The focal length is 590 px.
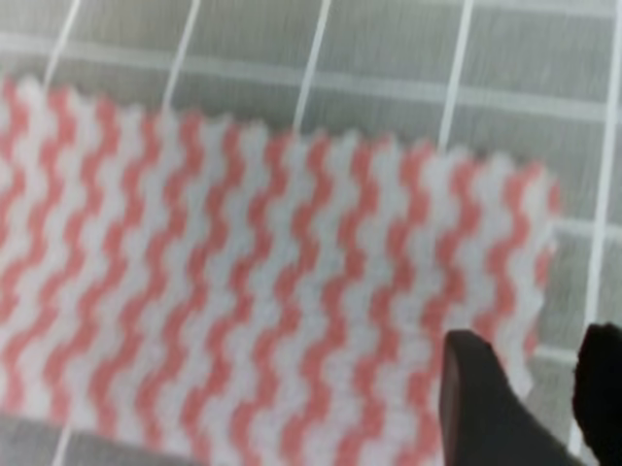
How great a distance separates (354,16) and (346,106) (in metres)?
0.03

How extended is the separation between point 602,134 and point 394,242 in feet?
0.24

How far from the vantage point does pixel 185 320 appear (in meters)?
0.18

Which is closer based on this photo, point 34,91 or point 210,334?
point 210,334

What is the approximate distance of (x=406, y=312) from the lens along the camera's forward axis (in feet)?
0.58

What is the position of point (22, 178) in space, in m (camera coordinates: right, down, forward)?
(-0.096, -0.025, 0.206)

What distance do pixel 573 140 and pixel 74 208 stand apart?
162 millimetres

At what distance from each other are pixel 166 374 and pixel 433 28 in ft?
0.47

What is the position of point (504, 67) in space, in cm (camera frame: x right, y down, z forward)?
(6.7, -6.0, 19.4)

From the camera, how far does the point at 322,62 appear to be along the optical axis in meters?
0.20

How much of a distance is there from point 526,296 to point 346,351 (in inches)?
2.17

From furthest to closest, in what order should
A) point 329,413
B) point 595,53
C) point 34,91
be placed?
point 34,91
point 595,53
point 329,413

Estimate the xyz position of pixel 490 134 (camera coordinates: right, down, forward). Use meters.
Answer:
(0.060, -0.037, 0.189)

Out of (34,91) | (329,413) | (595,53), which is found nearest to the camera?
(329,413)

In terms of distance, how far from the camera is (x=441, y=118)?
193 mm

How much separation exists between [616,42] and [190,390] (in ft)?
0.56

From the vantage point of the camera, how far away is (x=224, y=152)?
0.654 feet

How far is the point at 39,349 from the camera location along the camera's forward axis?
18.4cm

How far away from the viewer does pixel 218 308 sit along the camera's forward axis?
0.18m

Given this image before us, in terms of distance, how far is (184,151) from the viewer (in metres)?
0.20

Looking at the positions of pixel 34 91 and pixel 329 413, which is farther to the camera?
pixel 34 91

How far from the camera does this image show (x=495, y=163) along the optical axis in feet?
0.61

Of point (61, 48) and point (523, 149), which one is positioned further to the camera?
point (61, 48)
